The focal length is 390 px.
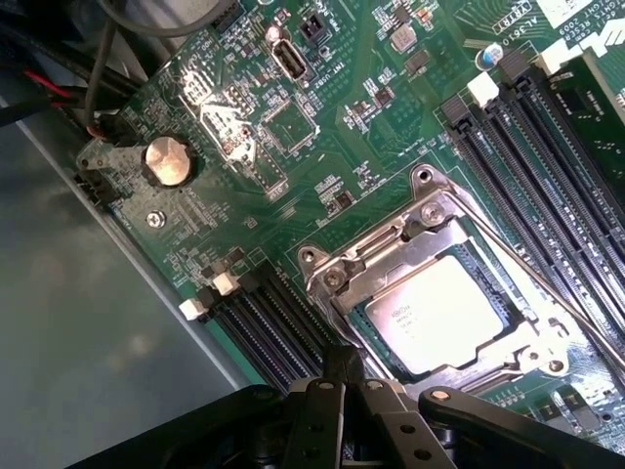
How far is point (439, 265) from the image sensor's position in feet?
0.482

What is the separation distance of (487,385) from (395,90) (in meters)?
0.125

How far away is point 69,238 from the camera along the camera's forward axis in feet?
0.505

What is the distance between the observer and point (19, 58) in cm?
17.1

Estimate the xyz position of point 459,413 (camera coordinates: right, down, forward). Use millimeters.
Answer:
(35, 42, 91)

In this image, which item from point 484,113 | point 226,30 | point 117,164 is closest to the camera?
point 484,113

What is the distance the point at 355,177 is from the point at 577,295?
0.316 feet

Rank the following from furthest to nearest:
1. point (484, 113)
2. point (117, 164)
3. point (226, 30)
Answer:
point (117, 164) → point (226, 30) → point (484, 113)

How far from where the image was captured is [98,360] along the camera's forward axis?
0.468ft

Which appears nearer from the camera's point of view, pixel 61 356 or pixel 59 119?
pixel 61 356

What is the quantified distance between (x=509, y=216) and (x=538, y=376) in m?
0.073

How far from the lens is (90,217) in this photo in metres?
0.168

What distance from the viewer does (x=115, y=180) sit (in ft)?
0.563

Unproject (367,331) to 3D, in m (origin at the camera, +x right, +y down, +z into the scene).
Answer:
(0.024, 0.040, 0.167)

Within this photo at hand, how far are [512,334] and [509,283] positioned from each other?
2.1cm

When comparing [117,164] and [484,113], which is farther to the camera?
[117,164]

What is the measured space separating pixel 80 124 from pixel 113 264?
71mm

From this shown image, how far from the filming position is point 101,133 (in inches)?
5.65

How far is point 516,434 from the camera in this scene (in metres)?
0.081

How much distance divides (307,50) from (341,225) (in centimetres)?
6.8

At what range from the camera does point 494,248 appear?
0.145 m

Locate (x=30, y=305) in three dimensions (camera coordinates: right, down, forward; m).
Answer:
(-0.100, 0.024, 0.135)

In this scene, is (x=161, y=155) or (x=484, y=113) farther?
(x=161, y=155)
